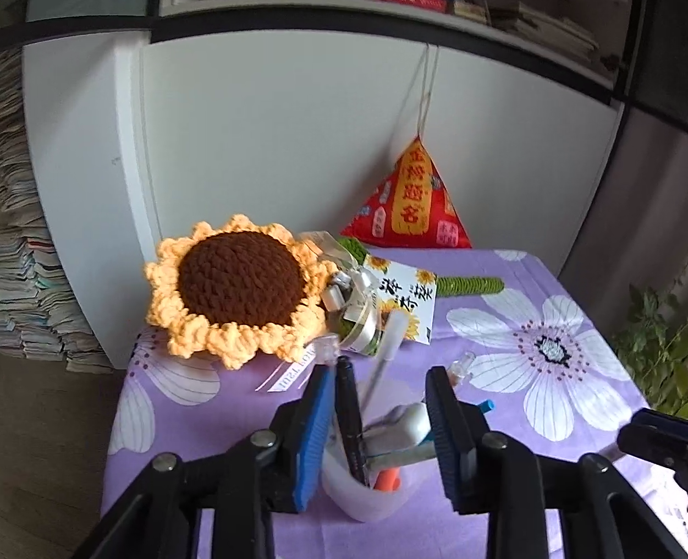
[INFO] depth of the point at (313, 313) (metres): 0.338
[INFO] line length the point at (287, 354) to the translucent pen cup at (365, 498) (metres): 0.149
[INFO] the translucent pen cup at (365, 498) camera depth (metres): 0.157
